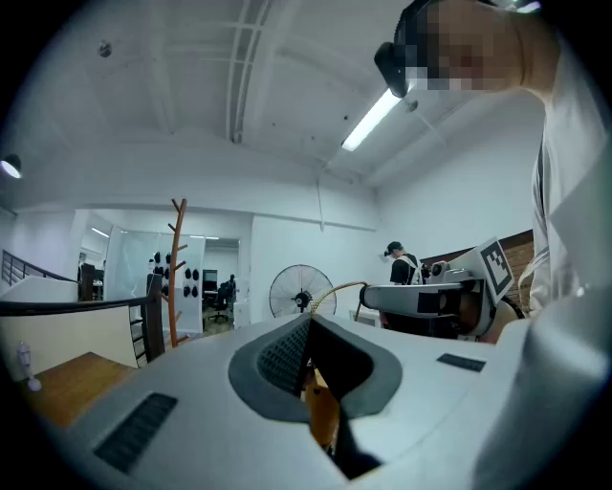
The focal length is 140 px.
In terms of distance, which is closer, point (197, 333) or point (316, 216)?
point (316, 216)

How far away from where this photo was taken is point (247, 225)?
3733 millimetres

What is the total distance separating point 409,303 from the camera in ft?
0.37

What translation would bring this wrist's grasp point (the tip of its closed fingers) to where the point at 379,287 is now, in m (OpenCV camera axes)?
(0.063, -0.009, 0.023)

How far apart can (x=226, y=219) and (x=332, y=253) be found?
2.97 meters

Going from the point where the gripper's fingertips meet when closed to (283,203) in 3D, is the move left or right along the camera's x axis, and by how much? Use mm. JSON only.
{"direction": "left", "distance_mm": 369}

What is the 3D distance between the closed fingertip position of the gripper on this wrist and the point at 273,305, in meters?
1.68

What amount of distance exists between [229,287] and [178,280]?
1.84 meters

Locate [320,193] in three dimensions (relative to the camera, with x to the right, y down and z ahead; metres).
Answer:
(0.225, -0.851, 2.406)

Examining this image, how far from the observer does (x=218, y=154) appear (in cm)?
183.5

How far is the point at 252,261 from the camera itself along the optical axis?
5.826 ft

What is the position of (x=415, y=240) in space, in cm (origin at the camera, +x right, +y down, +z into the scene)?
(185.8, -4.2, 215.6)

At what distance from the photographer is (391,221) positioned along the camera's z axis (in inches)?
102.61

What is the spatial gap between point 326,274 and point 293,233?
79.4 centimetres

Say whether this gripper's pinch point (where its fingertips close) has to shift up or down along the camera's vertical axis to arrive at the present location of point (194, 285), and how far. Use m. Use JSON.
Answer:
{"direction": "down", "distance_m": 0.958}

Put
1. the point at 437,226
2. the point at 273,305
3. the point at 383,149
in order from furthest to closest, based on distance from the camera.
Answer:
the point at 383,149 > the point at 437,226 > the point at 273,305

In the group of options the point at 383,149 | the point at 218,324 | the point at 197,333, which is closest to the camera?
the point at 383,149

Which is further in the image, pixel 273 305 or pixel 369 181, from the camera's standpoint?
pixel 369 181

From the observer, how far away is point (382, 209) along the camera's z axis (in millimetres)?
2832

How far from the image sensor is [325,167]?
2.44 m

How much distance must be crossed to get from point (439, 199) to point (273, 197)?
8.516 feet

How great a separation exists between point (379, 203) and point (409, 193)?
722 millimetres

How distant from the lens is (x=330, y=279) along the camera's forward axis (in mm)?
2140

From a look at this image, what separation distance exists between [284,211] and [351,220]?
48.20 inches

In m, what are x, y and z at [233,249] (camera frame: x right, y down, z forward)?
(-3.227, 0.270, 5.899)

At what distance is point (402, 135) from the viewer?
179.5cm

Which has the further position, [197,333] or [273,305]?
[197,333]
